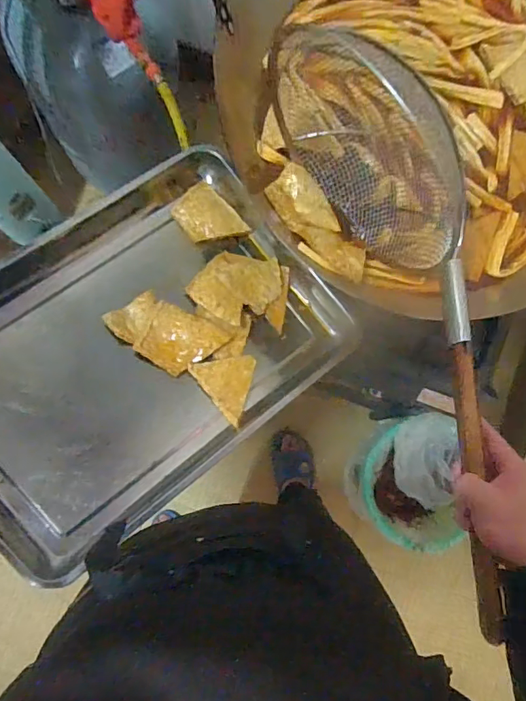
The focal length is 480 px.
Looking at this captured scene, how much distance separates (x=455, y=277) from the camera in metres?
0.489

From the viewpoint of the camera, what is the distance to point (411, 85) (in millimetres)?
697

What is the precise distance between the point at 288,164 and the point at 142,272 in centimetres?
25.1

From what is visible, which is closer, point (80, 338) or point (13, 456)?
point (13, 456)

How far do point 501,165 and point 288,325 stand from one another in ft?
1.192

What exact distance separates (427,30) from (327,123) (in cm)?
18.9

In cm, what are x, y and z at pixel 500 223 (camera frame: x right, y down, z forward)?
(32.7, -16.5, 67.9)

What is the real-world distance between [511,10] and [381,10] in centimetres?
18.3

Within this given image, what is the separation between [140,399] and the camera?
0.691 metres

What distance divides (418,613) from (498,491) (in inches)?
34.80

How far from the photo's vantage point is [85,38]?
0.889m

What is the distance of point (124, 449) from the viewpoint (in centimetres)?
66.4

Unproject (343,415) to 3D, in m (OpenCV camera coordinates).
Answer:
(0.218, 0.183, 1.258)

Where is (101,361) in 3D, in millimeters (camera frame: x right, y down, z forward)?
(-222, 25, 697)

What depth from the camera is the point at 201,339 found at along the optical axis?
694mm

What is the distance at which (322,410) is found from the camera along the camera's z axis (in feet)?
4.142

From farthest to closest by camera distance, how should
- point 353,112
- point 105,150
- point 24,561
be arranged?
1. point 105,150
2. point 353,112
3. point 24,561

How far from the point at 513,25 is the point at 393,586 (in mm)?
1104

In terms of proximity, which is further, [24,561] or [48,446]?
[48,446]

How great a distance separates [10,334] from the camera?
668mm

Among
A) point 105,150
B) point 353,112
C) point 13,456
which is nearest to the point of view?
point 13,456

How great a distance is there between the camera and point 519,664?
1.137 ft

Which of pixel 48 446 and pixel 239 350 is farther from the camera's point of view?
pixel 239 350
